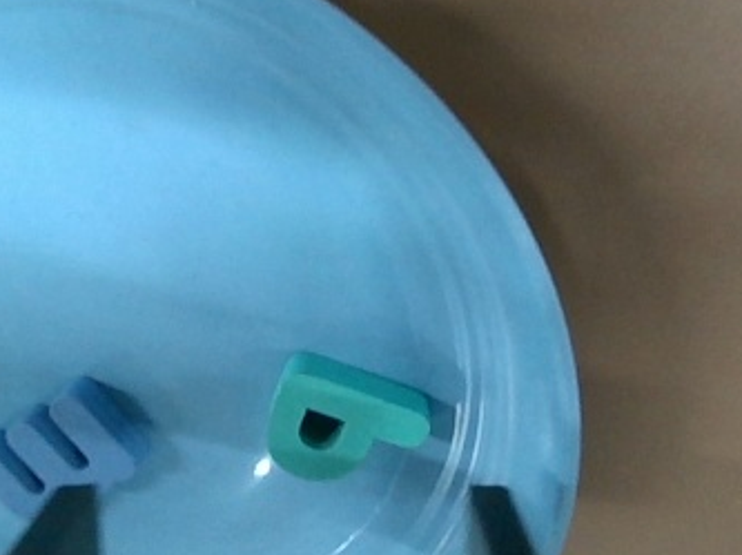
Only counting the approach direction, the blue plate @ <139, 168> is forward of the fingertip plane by 1.1 cm.
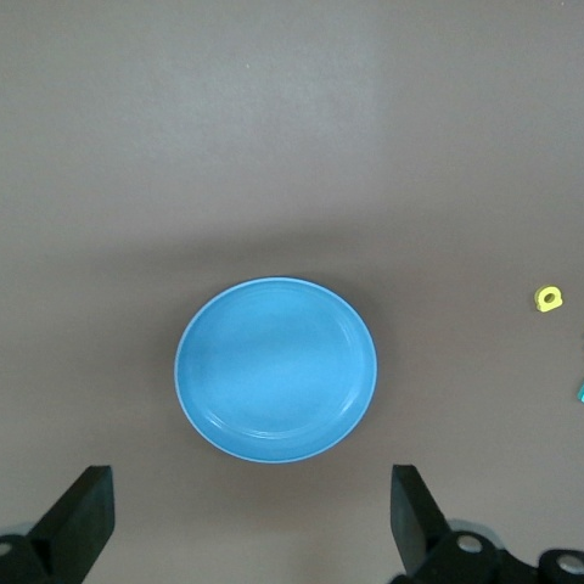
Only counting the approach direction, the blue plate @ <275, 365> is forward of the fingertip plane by 31.7 cm.
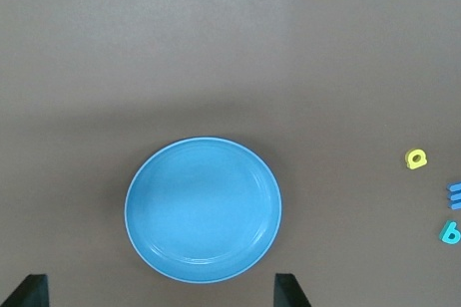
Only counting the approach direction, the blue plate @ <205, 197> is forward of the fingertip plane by 33.8 cm.
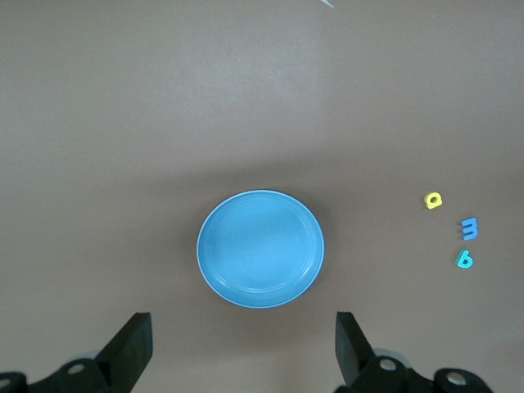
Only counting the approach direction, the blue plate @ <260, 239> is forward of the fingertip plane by 34.6 cm.
